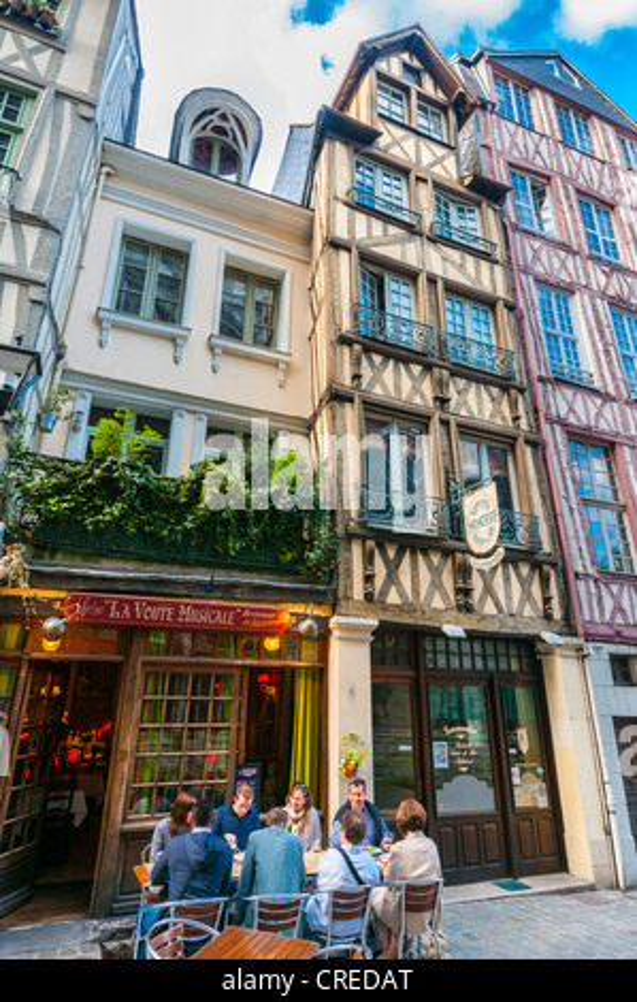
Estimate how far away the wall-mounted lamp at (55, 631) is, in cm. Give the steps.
Edges: (54, 615), (54, 651)
True span ~ 33.0 cm
Span in the image = 651 - 615 = 36 px
Focal length ~ 520 px
Distance from the camera = focal length * true span / span in the image = 520 * 33.0 / 36 = 476.7 cm
